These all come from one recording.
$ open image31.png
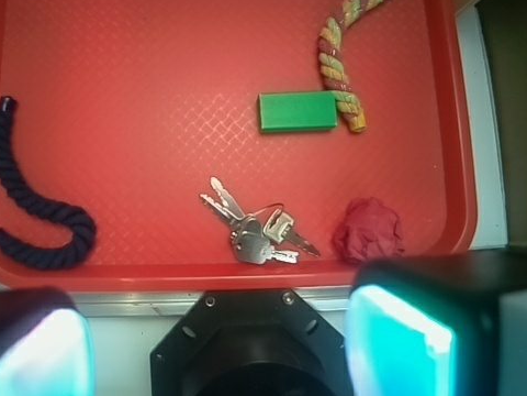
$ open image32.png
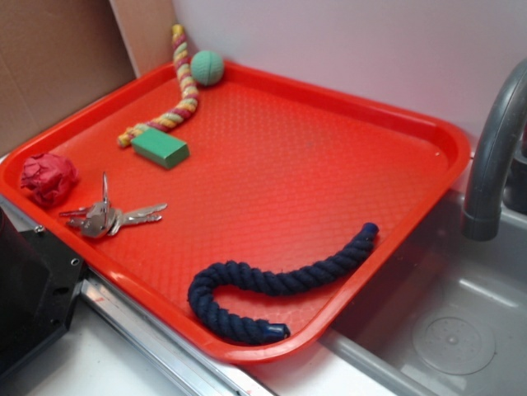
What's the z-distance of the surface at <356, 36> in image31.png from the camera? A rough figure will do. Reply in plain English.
The camera sees the surface at <356, 36> in image31.png at a depth of 317 mm.
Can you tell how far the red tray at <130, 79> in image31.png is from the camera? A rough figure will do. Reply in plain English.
From where the picture was taken, the red tray at <130, 79> in image31.png is about 290 mm away.
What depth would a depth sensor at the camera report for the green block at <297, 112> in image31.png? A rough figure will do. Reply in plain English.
By my estimate, the green block at <297, 112> in image31.png is 296 mm from the camera.
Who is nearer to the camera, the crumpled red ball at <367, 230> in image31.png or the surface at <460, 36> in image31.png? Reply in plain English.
When the crumpled red ball at <367, 230> in image31.png and the surface at <460, 36> in image31.png are compared by distance to the camera, the closer is the crumpled red ball at <367, 230> in image31.png.
